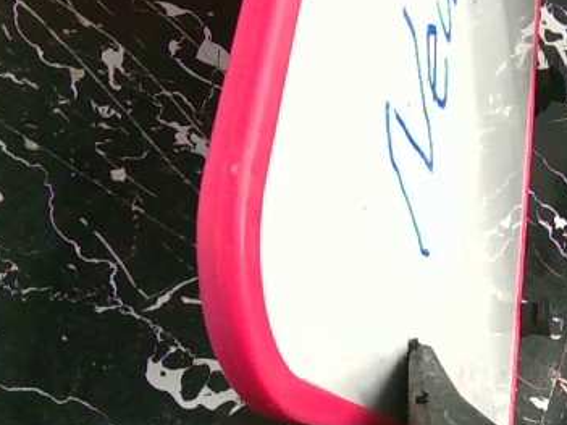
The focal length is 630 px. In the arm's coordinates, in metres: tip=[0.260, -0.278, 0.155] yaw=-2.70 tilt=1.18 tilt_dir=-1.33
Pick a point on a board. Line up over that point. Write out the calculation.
Board: pixel (364, 185)
Spot straight below the gripper: (219, 403)
Offset right in the picture ≈ -0.018 m (as if seen from straight overhead; perspective puts the point's pixel right of the landing spot)
Offset up in the picture ≈ 0.025 m
Picture right, in the arm's axes = (cos(yaw), sin(yaw)) = (cos(-2.70), sin(-2.70)) = (-0.904, -0.427)
Picture up, in the arm's axes = (-sin(yaw), cos(yaw)) = (0.427, -0.904)
Move = offset right × picture right + offset up × picture up = -0.018 × (-0.904, -0.427) + 0.025 × (0.427, -0.904) = (0.027, -0.015) m
New position = tip + move = (0.260, -0.278) + (0.027, -0.015) = (0.287, -0.293) m
Distance to move = √(0.027² + (-0.015)²) = 0.031 m
Lined up to begin with (within 0.02 m)? 0.031 ≥ 0.02, so no
